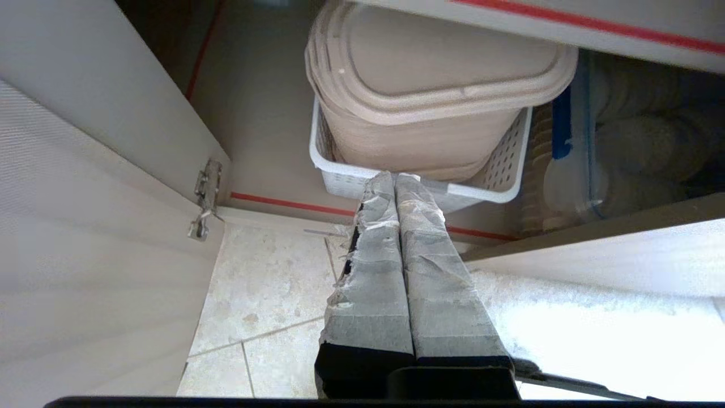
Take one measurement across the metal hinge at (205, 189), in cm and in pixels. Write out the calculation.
True size: about 11.3 cm
Edges: (199, 240), (210, 160)
Size in the image = sqrt((210 - 199)^2 + (240 - 160)^2) = 81 px
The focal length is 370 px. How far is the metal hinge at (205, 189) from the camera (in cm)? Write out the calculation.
Depth = focal length * true size / size in the image = 370 * 11.3 / 81 = 51.6 cm
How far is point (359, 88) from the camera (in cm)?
32.0
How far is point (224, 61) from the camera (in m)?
0.67
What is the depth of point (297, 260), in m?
0.68
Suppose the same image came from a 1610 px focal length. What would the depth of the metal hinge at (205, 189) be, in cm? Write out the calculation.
Depth = focal length * true size / size in the image = 1610 * 11.3 / 81 = 224.6 cm
